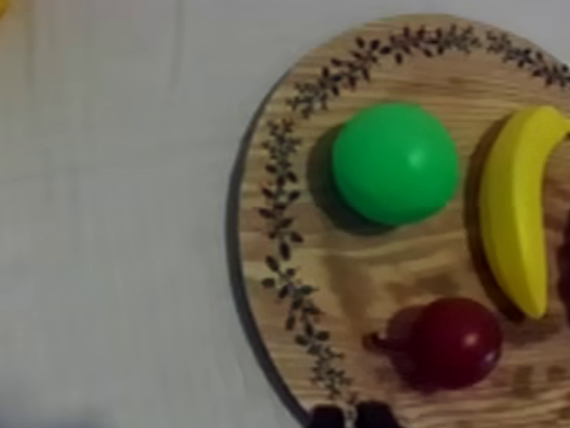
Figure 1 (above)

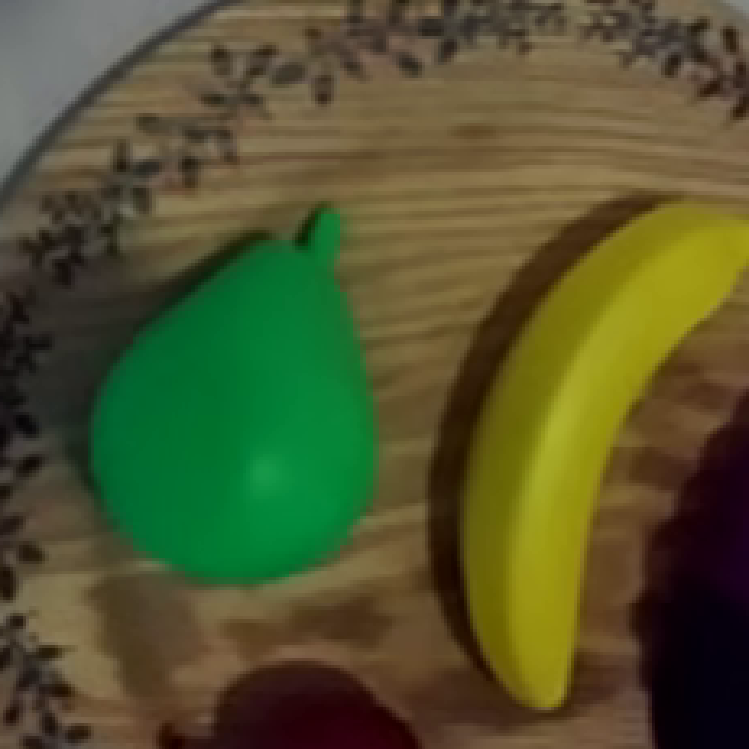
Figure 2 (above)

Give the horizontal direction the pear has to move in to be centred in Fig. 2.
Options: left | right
right
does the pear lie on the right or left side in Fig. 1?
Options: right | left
right
